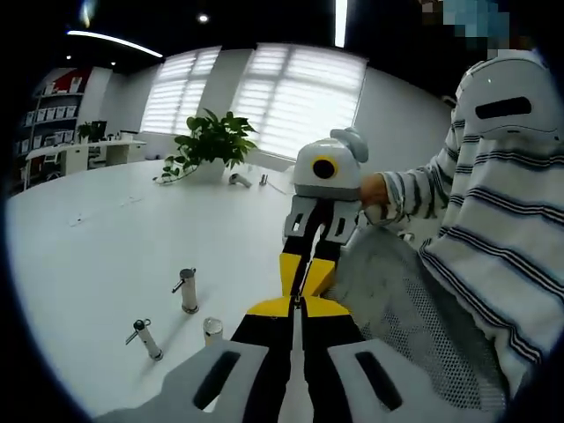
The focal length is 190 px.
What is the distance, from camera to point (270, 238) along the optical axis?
1.600ft

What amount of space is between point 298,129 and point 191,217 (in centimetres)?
218.8

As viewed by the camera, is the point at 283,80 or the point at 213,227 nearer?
the point at 213,227

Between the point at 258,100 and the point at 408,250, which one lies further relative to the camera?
the point at 258,100

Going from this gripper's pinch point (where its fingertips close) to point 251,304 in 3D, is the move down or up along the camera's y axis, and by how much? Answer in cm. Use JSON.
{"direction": "down", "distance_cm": 7.8}

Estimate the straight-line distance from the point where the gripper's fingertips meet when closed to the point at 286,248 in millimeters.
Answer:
71

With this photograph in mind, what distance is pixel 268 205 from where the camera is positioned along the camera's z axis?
2.478 feet

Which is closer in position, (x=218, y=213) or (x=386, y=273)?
(x=386, y=273)

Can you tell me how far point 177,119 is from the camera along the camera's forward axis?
8.267ft

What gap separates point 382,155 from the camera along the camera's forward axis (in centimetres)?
217.7

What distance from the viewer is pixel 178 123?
253.7 centimetres

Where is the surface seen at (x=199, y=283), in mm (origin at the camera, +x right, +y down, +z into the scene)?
(-153, 110, 260)

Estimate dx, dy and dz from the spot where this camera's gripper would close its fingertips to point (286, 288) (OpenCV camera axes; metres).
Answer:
(-0.010, 0.004, 0.036)

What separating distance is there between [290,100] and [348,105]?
2.594 ft

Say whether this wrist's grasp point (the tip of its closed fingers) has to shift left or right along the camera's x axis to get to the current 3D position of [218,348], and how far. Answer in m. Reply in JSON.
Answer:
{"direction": "left", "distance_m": 0.032}

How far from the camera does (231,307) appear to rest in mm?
238

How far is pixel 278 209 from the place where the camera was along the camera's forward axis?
744 mm

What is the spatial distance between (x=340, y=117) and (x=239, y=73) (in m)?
1.69

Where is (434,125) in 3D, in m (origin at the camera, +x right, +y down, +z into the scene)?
(2.016, -1.290, 1.887)

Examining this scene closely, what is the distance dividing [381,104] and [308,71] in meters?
1.10

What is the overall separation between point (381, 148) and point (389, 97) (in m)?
0.79

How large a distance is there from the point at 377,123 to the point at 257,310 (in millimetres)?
2616

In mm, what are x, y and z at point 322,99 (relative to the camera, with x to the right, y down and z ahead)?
(371, -1562, 2148)

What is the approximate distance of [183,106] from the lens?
244.3cm

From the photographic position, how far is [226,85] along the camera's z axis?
7.305 feet

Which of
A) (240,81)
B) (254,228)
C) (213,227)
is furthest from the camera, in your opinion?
(240,81)

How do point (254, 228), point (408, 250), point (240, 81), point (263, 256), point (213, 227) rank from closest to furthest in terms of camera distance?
point (408, 250)
point (263, 256)
point (213, 227)
point (254, 228)
point (240, 81)
